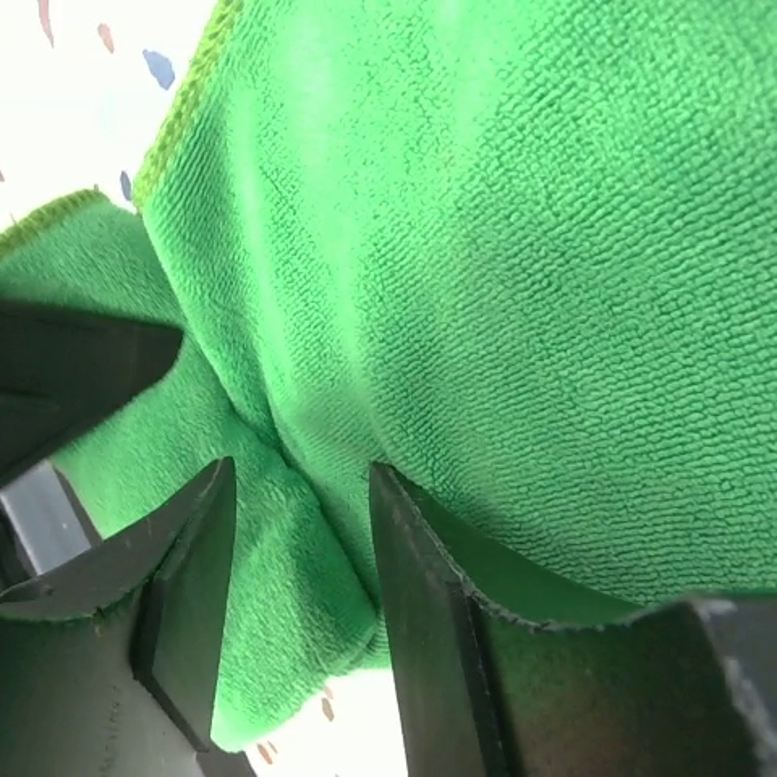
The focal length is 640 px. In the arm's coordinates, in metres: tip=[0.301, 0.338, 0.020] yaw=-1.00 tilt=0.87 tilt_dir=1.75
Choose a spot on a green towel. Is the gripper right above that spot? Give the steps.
Green towel: at (486, 246)
Where the gripper would land: (312, 470)
Offset right in the image ≈ 0.036 m
Offset up in the image ≈ 0.064 m
Image right, in the arm's axes = (cos(yaw), sin(yaw)) = (cos(-1.00), sin(-1.00)) = (0.540, -0.841)
Image up, in the arm's axes = (-sin(yaw), cos(yaw)) = (0.841, 0.540)
Move = offset right × image right + offset up × image up = 0.036 × (0.540, -0.841) + 0.064 × (0.841, 0.540) = (0.073, 0.004) m
New position = tip + move = (0.301, 0.338) + (0.073, 0.004) = (0.374, 0.342) m
Length of the move = √(0.073² + 0.004²) = 0.073 m
Lined up (within 0.02 m)? 0.073 ≥ 0.02, so no
